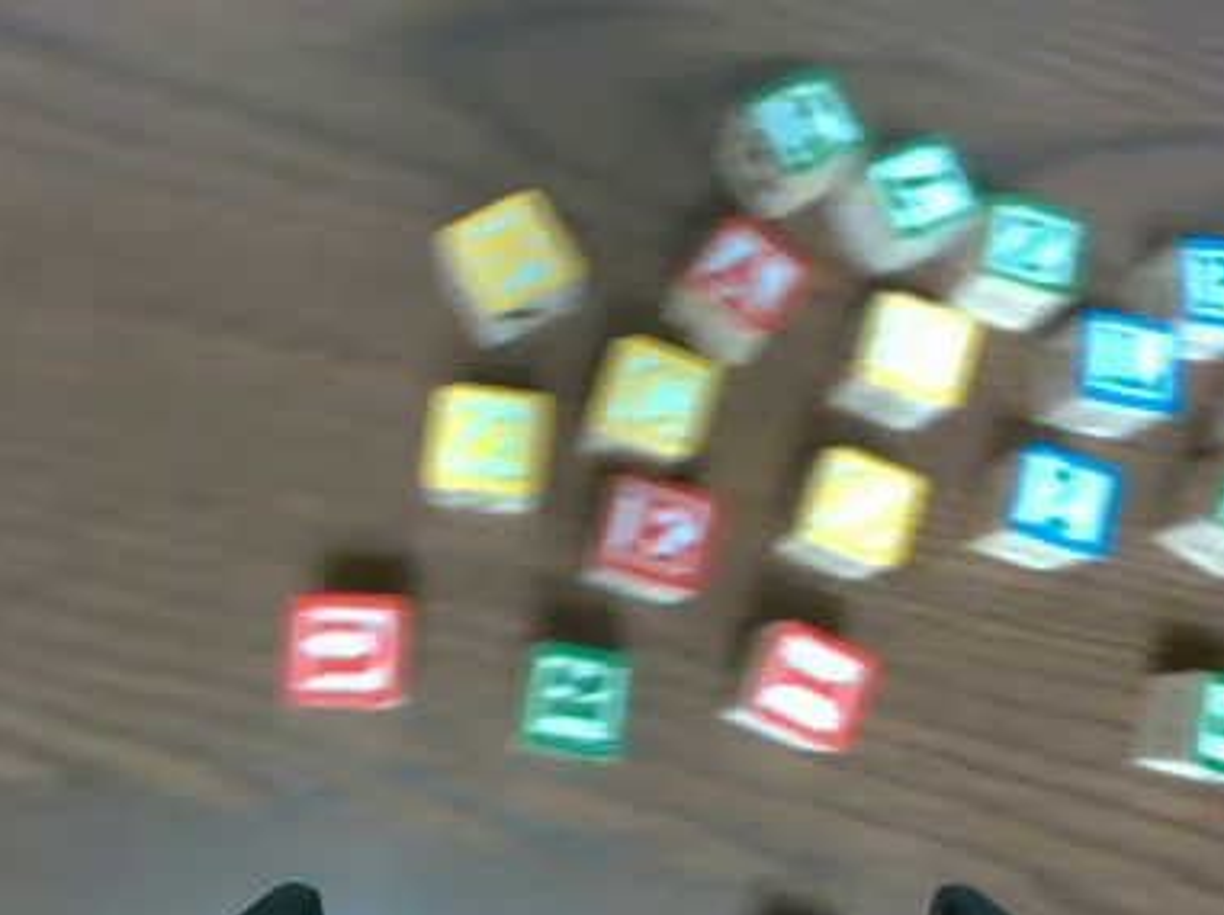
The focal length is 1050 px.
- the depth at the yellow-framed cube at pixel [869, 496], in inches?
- About 12.3 in.
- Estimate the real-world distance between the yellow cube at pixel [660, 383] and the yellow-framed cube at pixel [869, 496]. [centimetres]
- About 7.1 cm apart.
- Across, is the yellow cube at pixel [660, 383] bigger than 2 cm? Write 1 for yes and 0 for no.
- 1
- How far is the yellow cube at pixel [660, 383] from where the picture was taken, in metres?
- Maybe 0.310 m.
